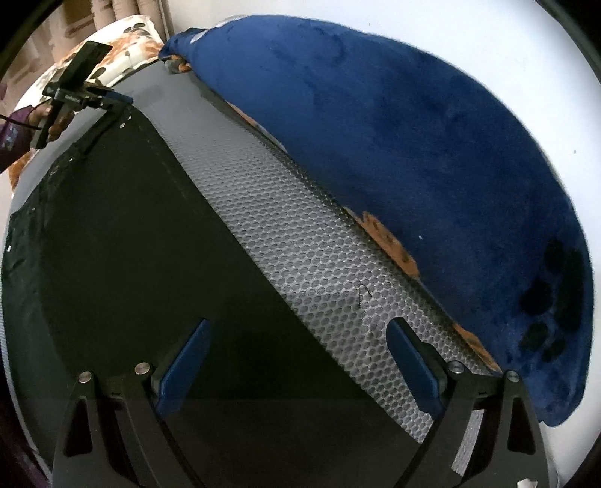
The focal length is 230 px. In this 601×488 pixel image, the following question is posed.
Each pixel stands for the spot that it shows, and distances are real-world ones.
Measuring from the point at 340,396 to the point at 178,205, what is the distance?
0.187 metres

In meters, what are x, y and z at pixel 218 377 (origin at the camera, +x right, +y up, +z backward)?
(-0.051, -0.077, -0.124)

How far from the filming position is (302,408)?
4.68 inches

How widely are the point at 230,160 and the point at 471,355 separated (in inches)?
10.40

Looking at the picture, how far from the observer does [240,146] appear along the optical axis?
7.97 inches

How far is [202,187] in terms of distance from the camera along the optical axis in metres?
0.185

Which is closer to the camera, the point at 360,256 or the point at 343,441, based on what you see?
the point at 343,441

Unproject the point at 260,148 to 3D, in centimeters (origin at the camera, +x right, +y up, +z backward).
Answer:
(-3.6, 9.9, -20.0)

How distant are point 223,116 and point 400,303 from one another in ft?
0.854

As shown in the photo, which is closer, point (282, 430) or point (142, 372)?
point (142, 372)

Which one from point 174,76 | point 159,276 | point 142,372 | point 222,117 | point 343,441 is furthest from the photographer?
point 174,76

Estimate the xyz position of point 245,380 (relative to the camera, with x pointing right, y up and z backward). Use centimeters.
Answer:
(-3.3, -7.8, -12.5)

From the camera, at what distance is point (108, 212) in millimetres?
168

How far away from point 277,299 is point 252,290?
17mm

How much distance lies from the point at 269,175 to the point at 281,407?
174 millimetres

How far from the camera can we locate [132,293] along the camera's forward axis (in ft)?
0.464

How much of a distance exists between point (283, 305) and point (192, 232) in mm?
88

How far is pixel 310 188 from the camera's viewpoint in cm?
18.2

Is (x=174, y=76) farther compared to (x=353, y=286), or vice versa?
(x=174, y=76)

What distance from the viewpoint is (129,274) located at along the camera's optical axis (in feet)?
0.482

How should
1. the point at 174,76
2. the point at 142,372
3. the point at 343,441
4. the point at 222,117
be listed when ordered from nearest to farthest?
the point at 142,372 → the point at 343,441 → the point at 222,117 → the point at 174,76

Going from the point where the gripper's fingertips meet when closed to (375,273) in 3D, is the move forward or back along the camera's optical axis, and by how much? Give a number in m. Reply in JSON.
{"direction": "forward", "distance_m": 0.027}

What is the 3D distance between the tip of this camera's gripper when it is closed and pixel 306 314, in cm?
1.7

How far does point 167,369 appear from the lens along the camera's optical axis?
0.071m

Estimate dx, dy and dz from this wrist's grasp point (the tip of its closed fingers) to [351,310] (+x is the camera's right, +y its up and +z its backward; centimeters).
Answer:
(3.3, 0.0, -1.7)

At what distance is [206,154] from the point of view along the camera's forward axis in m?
0.200

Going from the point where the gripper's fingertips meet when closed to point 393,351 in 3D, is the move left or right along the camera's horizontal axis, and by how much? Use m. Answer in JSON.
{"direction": "right", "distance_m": 0.050}
